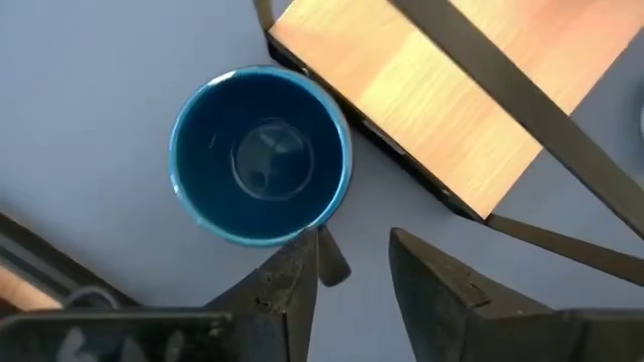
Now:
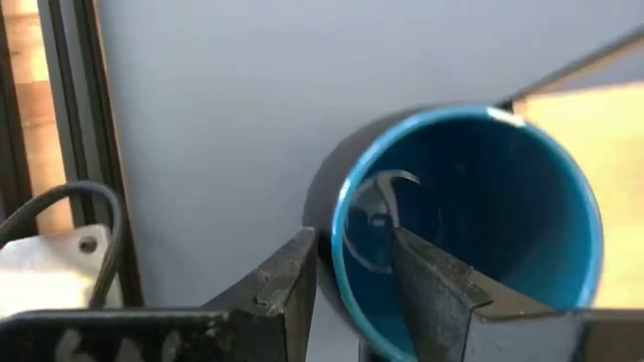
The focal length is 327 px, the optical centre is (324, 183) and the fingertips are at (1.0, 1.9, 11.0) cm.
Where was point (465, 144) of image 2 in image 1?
[246, 93]
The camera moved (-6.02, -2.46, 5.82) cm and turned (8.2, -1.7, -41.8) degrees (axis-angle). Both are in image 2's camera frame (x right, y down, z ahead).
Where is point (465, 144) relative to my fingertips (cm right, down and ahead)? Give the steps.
Same point in image 1: (246, 93)
Lens distortion: small
Without the rotation = (246, 93) rotated by (-8.2, 1.7, 41.8) degrees = (319, 114)
Disparity in x = 319 − 465 = -146 px
Pixels from centre = 319 − 324 = -5 px
Depth = (focal length × move right − pixels from centre × move ahead) ÷ disparity = (327 × (-6.02) − (-5) × 5.82) ÷ (-146) = (-1968.54 − (-29.1)) ÷ (-146) = -1939.44 ÷ (-146) = 13.3 cm
Right of the camera = (x − centre x) × depth ÷ focal length = (465 − 324) × 13.3 ÷ 327 = 5.7 cm
Down from the camera = (y − centre y) × depth ÷ focal length = (144 − 183) × 13.3 ÷ 327 = -1.6 cm
From the fingertips = (right, down, depth) − fingertips = (5.7, -1.6, 13.3) − (1.0, 1.9, 11.0) = (4.7, -3.5, 2.3) cm
Between the fingers? no
